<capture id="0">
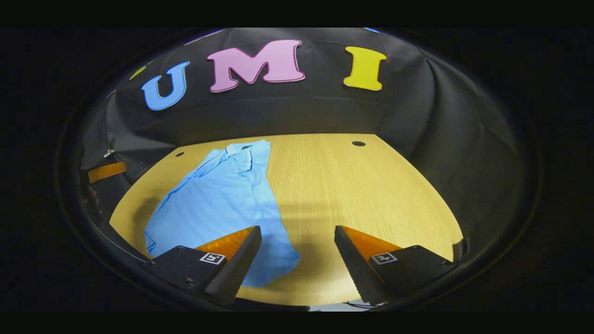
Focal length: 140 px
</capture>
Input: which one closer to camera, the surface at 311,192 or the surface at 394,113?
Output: the surface at 311,192
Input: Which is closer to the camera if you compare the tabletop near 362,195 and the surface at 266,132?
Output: the tabletop near 362,195
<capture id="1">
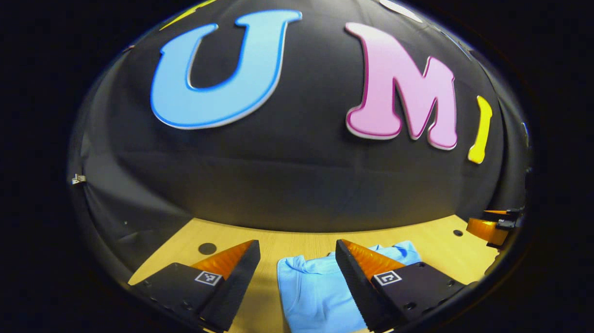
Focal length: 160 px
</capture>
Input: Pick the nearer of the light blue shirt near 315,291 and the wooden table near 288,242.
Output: the light blue shirt
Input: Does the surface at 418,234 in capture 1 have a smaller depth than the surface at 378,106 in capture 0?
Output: yes
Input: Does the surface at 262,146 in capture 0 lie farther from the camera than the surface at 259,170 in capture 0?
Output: yes
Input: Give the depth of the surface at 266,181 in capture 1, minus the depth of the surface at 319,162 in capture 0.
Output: -13.5 centimetres
